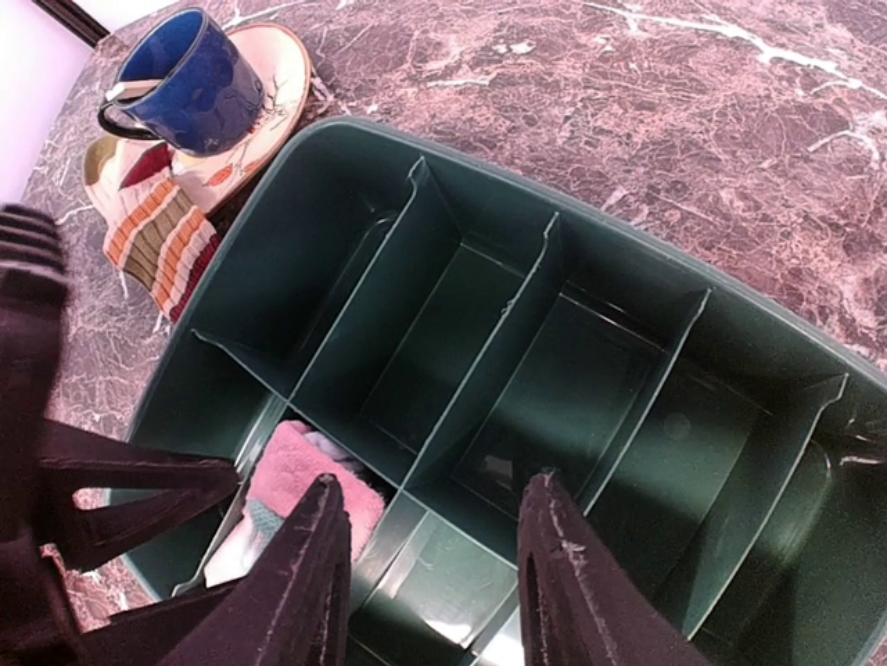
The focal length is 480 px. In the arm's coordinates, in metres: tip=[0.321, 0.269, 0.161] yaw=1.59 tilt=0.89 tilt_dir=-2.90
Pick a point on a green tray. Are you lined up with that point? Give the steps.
Green tray: at (476, 329)
Going straight down, the gripper lands at: (519, 473)
Error right in the picture ≈ -0.020 m
Error up in the picture ≈ 0.072 m
Picture right, in the arm's axes = (cos(yaw), sin(yaw)) = (cos(1.59), sin(1.59)) = (-0.019, 1.000)
Picture up, in the arm's axes = (-sin(yaw), cos(yaw)) = (-1.000, -0.019)
Move = error right · picture right + error up · picture up = -0.020 · (-0.019, 1.000) + 0.072 · (-1.000, -0.019) = (-0.072, -0.021) m
New position = tip + move = (0.321, 0.269) + (-0.072, -0.021) = (0.249, 0.248) m
Length of the move = √((-0.072)² + (-0.021)²) = 0.075 m
Lined up (within 0.02 m)? 0.075 ≥ 0.02, so no
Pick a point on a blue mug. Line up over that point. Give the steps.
Blue mug: at (204, 104)
Going straight down, the gripper lands at: (519, 473)
Error right in the picture ≈ -0.186 m
Error up in the picture ≈ 0.227 m
Picture right, in the arm's axes = (cos(yaw), sin(yaw)) = (cos(1.59), sin(1.59)) = (-0.019, 1.000)
Picture up, in the arm's axes = (-sin(yaw), cos(yaw)) = (-1.000, -0.019)
Move = error right · picture right + error up · picture up = -0.186 · (-0.019, 1.000) + 0.227 · (-1.000, -0.019) = (-0.223, -0.190) m
New position = tip + move = (0.321, 0.269) + (-0.223, -0.190) = (0.098, 0.079) m
Length of the move = √((-0.223)² + (-0.190)²) = 0.293 m
Already lined up (within 0.02 m)? 0.293 ≥ 0.02, so no
